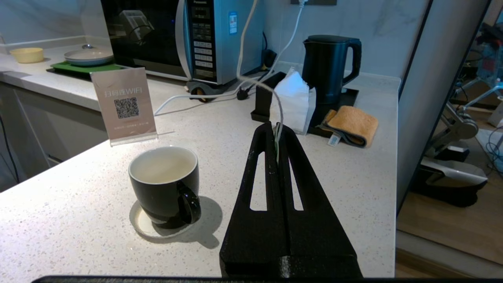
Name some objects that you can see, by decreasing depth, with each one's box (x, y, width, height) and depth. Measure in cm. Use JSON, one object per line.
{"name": "yellow bowl", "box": [10, 48, 34, 16], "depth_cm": 108.7}
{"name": "green cutting board", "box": [51, 61, 72, 13], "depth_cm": 100.0}
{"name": "microwave oven", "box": [101, 0, 163, 85], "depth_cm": 76.2}
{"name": "black electric kettle", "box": [302, 35, 60, 91], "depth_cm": 71.7}
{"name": "black tray", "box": [250, 72, 109, 66], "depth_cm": 63.1}
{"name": "white tissue pack", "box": [270, 67, 46, 68], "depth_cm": 60.9}
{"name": "brown towel", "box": [319, 106, 59, 41], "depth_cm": 59.4}
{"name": "QR code sign", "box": [114, 97, 25, 22], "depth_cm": 53.8}
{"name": "black mug", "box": [129, 146, 72, 83], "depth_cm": 38.7}
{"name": "white saucer", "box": [129, 200, 65, 39], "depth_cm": 37.2}

